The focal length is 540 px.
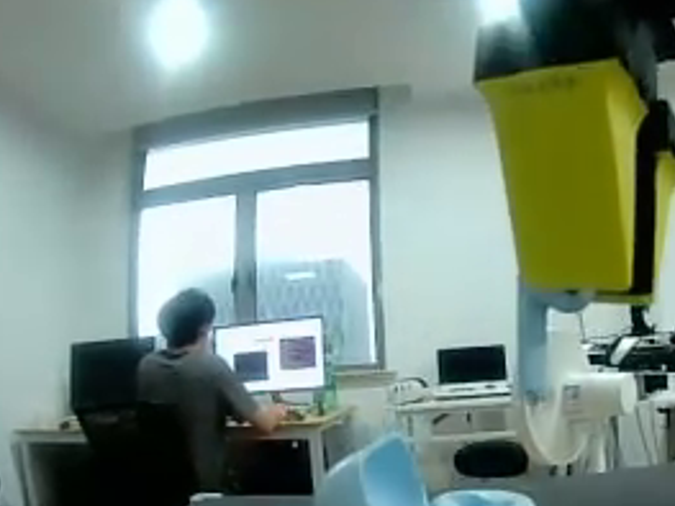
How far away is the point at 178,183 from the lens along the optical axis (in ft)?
10.942

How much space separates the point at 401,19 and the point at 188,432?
1.911 m

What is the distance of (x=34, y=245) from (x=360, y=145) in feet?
6.308

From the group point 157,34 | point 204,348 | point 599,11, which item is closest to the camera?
point 599,11

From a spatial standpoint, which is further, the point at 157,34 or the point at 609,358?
the point at 157,34

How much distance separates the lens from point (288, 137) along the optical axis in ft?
10.564

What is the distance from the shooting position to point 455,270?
108.49 inches

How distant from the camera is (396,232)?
2871 millimetres

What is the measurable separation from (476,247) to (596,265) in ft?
9.037

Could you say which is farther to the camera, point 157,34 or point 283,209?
point 283,209

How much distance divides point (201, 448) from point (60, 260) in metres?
1.761

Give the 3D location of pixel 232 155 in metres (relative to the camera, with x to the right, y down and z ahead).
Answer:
(-0.664, -0.611, 3.285)

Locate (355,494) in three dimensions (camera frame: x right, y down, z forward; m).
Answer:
(0.002, 0.046, 0.098)

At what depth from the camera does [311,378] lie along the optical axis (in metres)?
2.365

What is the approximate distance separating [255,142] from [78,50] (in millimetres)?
1296

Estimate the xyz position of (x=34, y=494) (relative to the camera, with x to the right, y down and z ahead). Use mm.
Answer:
(-1605, 1057, 2222)

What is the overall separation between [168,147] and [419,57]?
166.8 cm

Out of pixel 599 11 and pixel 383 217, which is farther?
pixel 383 217

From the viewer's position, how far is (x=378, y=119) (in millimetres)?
3025

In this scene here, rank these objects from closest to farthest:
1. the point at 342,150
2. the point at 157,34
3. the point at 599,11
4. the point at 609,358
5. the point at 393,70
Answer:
the point at 599,11 → the point at 609,358 → the point at 157,34 → the point at 393,70 → the point at 342,150

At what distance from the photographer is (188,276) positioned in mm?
3217

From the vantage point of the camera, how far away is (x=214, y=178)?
10.769ft

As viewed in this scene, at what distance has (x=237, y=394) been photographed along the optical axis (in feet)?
6.021
